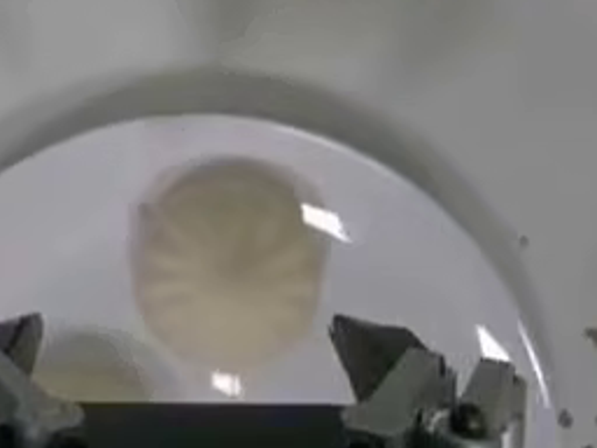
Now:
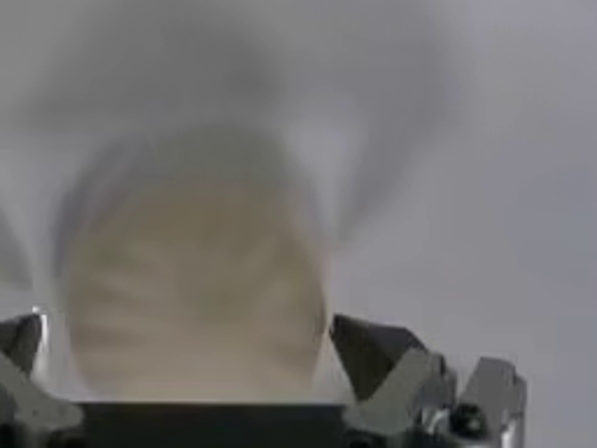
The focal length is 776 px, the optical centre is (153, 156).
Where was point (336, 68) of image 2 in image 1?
[208, 304]
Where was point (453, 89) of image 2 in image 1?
[295, 335]
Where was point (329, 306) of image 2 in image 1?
out of view
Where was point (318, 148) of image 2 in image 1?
[183, 360]
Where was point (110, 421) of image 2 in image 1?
on the gripper
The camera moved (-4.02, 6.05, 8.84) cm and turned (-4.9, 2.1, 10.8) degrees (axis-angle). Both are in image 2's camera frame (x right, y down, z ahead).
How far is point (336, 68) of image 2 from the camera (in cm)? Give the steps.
In image 1: (208, 304)
Lens distortion: small
Without the rotation = (208, 304) rotated by (4.9, -2.1, -10.8) degrees = (199, 226)
Shift in y = 226 - 68 = 158 px
Pixels from centre = 226 - 156 = 70 px
Depth = (focal length * move down - pixels from centre * move ahead) / shift = (776 * 6.05 - 70 * 8.84) / 158 = (4694.8 - 618.8) / 158 = 4076 / 158 = 25.8 cm
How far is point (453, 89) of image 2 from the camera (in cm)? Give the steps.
In image 1: (295, 335)
Lens distortion: small
Without the rotation = (295, 335) rotated by (4.9, -2.1, -10.8) degrees = (288, 239)
Shift in x = 288 - 453 = -165 px
Pixels from centre = 288 - 153 = 135 px
Depth = (focal length * move right - pixels from centre * move ahead) / shift = (776 * (-4.02) - 135 * 8.84) / (-165) = (-3119.52 - 1193.4) / (-165) = -4312.92 / (-165) = 26.1 cm
